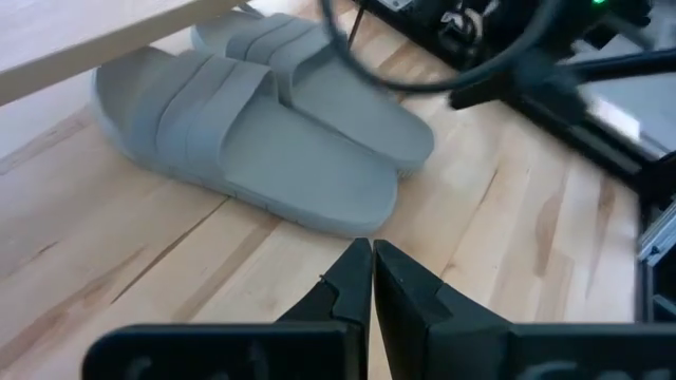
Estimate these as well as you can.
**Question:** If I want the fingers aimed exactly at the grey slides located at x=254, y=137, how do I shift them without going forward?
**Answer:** You'd go 8.3 cm left and 0.3 cm up.

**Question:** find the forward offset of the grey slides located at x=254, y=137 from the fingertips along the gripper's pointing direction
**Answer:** Around 18.4 cm to go.

